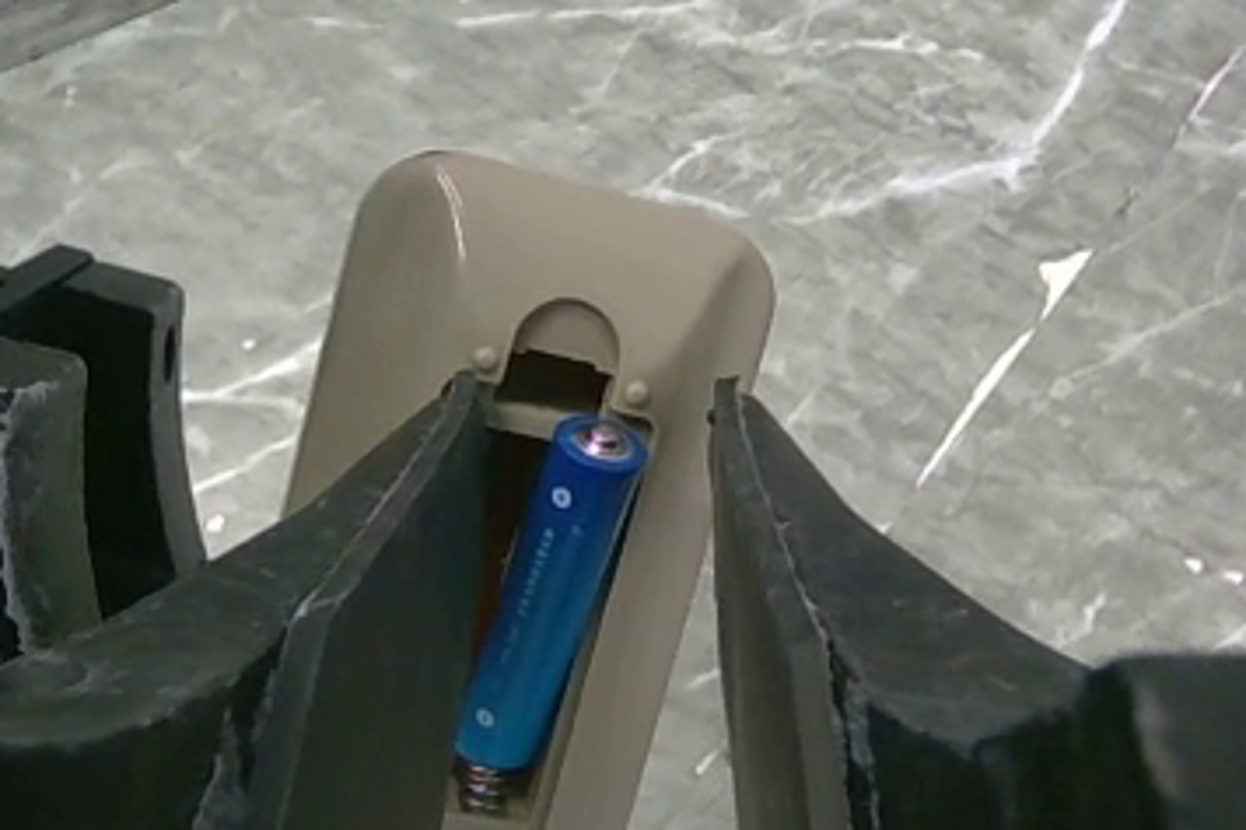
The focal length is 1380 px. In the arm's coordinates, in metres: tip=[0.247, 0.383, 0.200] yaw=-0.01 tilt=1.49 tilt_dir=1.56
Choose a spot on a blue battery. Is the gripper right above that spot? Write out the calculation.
Blue battery: at (547, 597)
Where the gripper would land: (589, 425)
Error right in the picture: about -0.004 m
Error up in the picture: about -0.016 m
Picture right, in the arm's axes = (cos(yaw), sin(yaw)) = (cos(-0.01), sin(-0.01)) = (1.000, -0.010)
Picture up, in the arm's axes = (-sin(yaw), cos(yaw)) = (0.010, 1.000)
Move = error right * picture right + error up * picture up = -0.004 * (1.000, -0.010) + (-0.016) * (0.010, 1.000) = (-0.004, -0.016) m
Target = tip + move = (0.247, 0.383) + (-0.004, -0.016) = (0.243, 0.367) m
Distance to move = sqrt((-0.004)^2 + (-0.016)^2) = 0.016 m
Lined up (within 0.02 m)? 0.016 < 0.02, so yes
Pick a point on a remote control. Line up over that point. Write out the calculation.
Remote control: at (544, 316)
Where the gripper would land: (589, 425)
Error right in the picture: about -0.005 m
Error up in the picture: about 0.010 m
Picture right, in the arm's axes = (cos(yaw), sin(yaw)) = (cos(-0.01), sin(-0.01)) = (1.000, -0.010)
Picture up, in the arm's axes = (-sin(yaw), cos(yaw)) = (0.010, 1.000)
Move = error right * picture right + error up * picture up = -0.005 * (1.000, -0.010) + 0.010 * (0.010, 1.000) = (-0.005, 0.010) m
Target = tip + move = (0.247, 0.383) + (-0.005, 0.010) = (0.242, 0.393) m
Distance to move = sqrt((-0.005)^2 + 0.010^2) = 0.011 m
Lined up already (within 0.02 m)? 0.011 < 0.02, so yes
